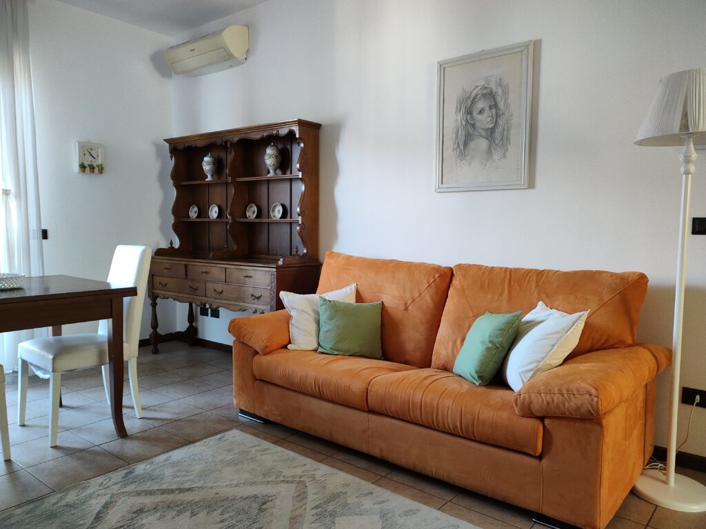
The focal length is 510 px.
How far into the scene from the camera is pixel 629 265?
101 inches

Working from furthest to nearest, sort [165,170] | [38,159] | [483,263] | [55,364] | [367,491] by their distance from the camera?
[165,170], [38,159], [483,263], [55,364], [367,491]

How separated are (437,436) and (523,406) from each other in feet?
1.45

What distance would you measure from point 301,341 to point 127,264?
45.8 inches

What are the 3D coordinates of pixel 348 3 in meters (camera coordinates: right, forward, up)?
(-0.03, 3.59, 1.85)

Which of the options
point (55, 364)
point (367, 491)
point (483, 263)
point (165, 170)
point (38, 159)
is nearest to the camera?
point (367, 491)

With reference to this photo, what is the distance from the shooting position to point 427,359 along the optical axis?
2818mm

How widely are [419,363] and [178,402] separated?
161cm

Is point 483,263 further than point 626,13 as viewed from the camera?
Yes

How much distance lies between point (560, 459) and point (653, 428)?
37.7 inches

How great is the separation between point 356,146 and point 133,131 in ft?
7.68

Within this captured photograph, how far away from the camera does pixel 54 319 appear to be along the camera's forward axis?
2.50 m

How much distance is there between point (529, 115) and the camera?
9.28ft

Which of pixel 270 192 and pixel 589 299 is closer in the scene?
pixel 589 299

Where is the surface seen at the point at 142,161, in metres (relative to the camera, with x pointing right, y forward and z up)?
(-1.98, 4.79, 0.97)

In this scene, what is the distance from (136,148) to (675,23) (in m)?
4.23

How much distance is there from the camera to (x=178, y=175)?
4.73 m

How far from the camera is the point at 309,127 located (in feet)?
12.3

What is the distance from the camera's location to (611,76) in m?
2.57

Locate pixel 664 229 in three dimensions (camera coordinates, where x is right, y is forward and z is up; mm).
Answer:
(1507, 2461, 168)

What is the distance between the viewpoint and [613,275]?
2.40 metres

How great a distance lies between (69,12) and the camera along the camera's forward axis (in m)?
4.21

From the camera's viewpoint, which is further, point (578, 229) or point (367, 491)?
point (578, 229)
